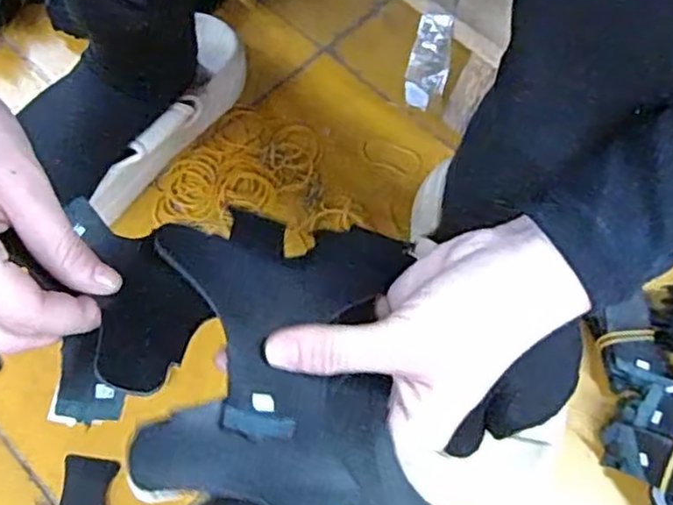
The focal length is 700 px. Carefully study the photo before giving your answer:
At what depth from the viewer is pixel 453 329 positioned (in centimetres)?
29.3

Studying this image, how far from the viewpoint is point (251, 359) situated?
0.944 ft

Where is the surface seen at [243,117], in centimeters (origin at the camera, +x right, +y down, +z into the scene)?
(-8.2, -11.5, 57.8)

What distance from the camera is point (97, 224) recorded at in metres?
0.290

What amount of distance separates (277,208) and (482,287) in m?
0.268

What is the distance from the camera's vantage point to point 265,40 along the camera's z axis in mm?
621

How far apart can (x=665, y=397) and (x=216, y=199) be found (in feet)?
1.056

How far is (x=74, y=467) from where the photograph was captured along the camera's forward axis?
43.9cm

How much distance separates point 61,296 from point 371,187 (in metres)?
0.341

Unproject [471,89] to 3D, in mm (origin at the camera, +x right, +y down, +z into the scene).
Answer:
(96, -125, 549)

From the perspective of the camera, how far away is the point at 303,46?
2.054ft

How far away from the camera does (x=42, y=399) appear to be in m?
0.455

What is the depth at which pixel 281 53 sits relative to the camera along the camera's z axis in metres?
0.624

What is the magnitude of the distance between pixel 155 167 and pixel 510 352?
329 mm

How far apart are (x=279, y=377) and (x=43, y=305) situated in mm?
100

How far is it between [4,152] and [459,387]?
0.654 feet

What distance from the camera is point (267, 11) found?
624 mm

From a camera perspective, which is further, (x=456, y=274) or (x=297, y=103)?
(x=297, y=103)

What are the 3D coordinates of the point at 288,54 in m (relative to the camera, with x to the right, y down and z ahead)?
(-0.047, -0.180, 0.625)
